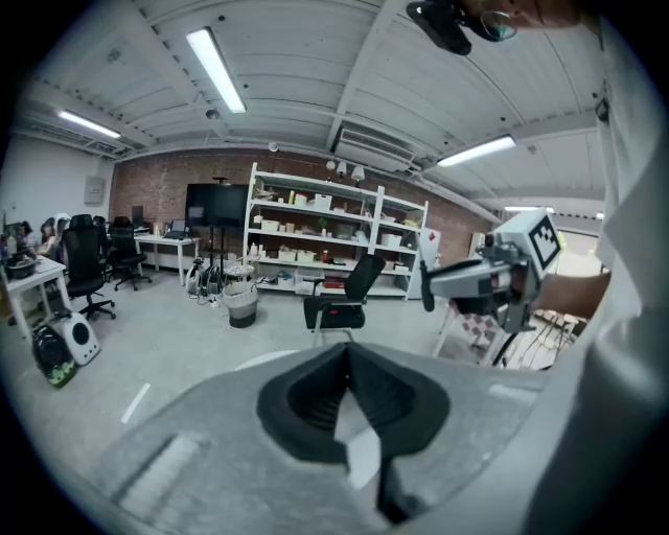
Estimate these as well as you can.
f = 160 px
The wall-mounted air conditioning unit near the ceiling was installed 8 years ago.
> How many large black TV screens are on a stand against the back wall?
One
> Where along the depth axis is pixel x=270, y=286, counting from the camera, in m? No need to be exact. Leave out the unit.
2.3
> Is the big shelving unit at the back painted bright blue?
No, it's white.
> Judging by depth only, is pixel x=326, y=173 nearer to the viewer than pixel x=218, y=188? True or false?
False
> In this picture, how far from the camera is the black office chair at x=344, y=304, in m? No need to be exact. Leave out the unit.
1.2
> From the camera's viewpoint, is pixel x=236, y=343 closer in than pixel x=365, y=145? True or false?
True
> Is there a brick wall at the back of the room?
Yes, there is.
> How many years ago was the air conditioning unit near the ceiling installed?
It was installed 8 years ago.
